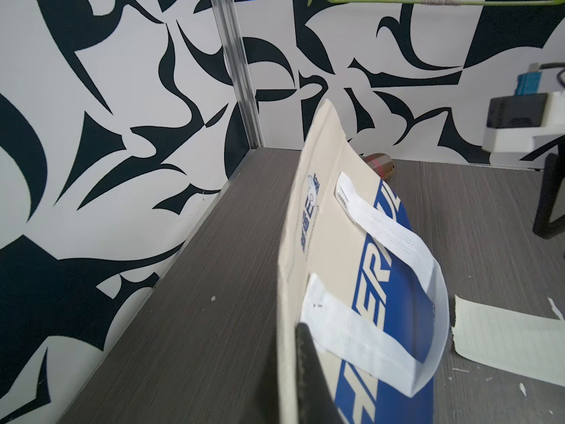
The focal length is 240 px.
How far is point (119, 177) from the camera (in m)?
0.343
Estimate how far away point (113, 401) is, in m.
0.292
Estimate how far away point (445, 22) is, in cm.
42.3
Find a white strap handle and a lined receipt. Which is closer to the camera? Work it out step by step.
White strap handle: at (343, 331), depth ~ 12.8 cm
Lined receipt: at (531, 346), depth ~ 27.8 cm
Compare the depths: 12.8 < 27.8
Closer: white strap handle
